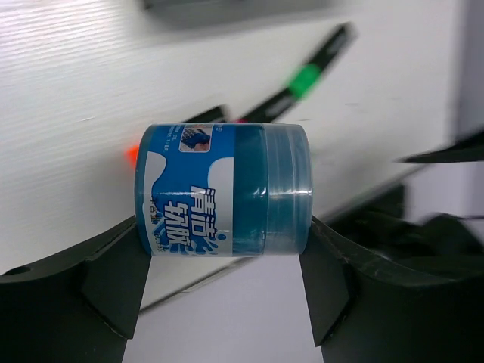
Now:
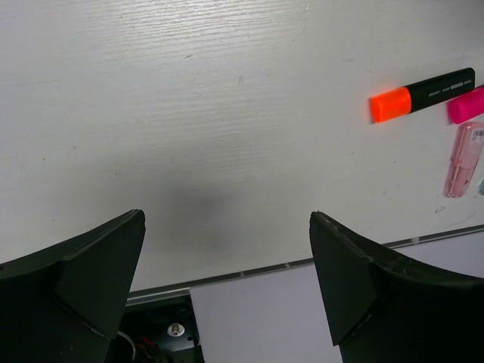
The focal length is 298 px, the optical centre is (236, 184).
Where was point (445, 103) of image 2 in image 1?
hidden
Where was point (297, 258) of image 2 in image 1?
hidden
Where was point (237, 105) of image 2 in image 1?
out of view
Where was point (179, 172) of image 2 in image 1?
out of view
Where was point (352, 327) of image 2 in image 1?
on the gripper
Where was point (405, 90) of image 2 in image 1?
hidden
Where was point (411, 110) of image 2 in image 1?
hidden
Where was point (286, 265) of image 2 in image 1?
hidden
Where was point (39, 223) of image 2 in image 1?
out of view
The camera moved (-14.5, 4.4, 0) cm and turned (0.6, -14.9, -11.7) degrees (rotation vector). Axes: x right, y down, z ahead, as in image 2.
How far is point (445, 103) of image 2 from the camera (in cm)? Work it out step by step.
In image 1: hidden, so can't triangulate
Depth by eye ≈ 30.3 cm
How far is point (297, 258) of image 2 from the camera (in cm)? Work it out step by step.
In image 1: hidden, so can't triangulate
Depth by eye ≈ 34.0 cm
